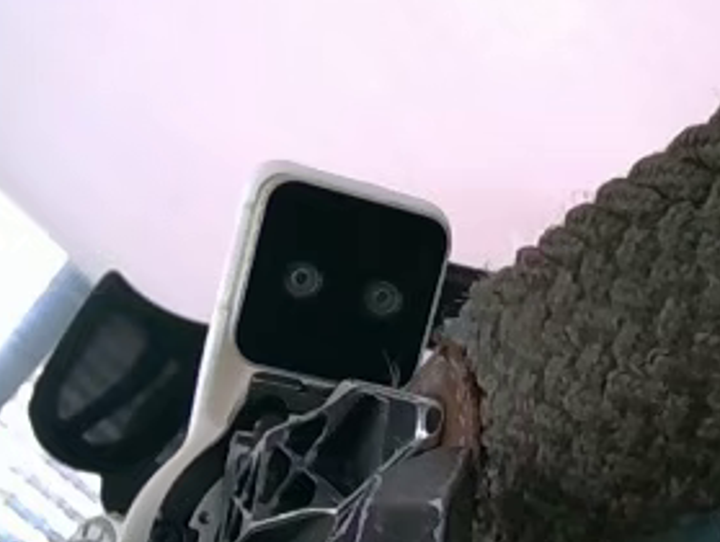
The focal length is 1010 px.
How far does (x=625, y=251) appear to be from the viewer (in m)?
0.09

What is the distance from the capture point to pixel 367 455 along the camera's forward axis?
17.3 cm

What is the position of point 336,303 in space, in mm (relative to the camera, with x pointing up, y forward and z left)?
(-7, 213, 4)

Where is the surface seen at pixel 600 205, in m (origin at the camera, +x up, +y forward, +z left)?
(0.006, 0.092, -0.022)

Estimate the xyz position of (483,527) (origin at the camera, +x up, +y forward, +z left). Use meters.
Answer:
(-0.027, 0.105, -0.013)

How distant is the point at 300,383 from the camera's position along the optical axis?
0.21m

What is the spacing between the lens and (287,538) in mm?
163

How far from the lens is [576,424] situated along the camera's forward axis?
0.313 ft

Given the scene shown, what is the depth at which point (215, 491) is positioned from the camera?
0.20m

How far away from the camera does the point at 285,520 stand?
16.6 cm

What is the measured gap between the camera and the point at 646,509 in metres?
0.09

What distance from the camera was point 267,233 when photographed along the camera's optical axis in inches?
8.31
